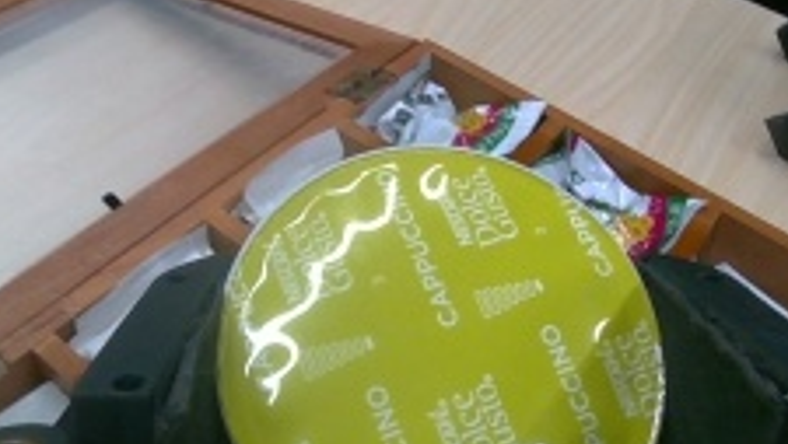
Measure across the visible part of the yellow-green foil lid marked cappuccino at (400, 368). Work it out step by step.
True span ≈ 5.0 cm
Edges: (222, 368), (660, 368)
Span in the image = 660 - 222 = 438 px
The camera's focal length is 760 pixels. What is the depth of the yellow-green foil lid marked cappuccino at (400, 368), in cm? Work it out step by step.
Distance from the camera = focal length * true span / span in the image = 760 * 5.0 / 438 = 8.7 cm
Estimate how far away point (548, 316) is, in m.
0.088
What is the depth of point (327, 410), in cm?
8.5
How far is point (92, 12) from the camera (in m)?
0.363
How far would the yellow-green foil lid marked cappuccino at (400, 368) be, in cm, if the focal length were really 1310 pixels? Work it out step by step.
Distance from the camera = focal length * true span / span in the image = 1310 * 5.0 / 438 = 15.0 cm
